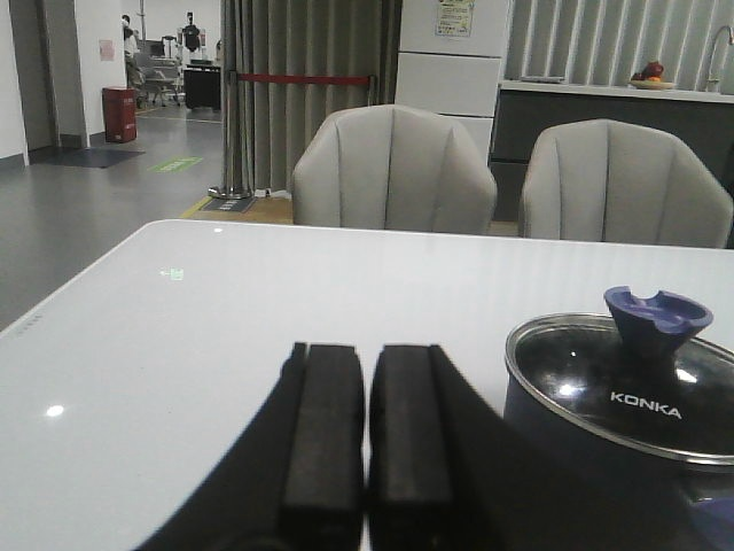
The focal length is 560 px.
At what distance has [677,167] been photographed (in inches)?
49.49

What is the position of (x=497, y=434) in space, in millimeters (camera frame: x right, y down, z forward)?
(19, 26, 81)

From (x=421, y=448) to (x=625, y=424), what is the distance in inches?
10.40

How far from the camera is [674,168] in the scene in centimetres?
126.0

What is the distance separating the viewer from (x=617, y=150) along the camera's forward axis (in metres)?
1.30

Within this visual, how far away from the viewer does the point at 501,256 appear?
830 millimetres

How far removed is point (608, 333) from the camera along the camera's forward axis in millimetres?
397

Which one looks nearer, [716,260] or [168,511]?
[168,511]

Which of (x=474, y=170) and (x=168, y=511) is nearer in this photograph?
(x=168, y=511)

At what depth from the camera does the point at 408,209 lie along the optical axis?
1.31 meters

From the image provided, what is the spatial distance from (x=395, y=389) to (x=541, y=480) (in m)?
0.03

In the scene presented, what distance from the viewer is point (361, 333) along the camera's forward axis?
22.68 inches

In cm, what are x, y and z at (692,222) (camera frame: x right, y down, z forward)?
(70.4, -6.1, 123.2)

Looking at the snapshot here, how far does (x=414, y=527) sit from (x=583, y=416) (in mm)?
270

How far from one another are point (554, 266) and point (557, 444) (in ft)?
1.67

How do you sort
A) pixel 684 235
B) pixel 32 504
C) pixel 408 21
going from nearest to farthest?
pixel 32 504 < pixel 684 235 < pixel 408 21

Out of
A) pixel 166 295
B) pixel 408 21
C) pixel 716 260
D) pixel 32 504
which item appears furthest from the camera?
pixel 408 21

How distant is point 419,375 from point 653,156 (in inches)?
53.50

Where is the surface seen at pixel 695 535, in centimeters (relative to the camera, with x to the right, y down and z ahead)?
(16.0, 13.9, 27.5)

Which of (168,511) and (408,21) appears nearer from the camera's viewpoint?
(168,511)

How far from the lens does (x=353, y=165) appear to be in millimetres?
1280

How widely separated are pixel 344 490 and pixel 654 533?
0.04 metres

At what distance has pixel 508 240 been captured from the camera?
2.965 ft
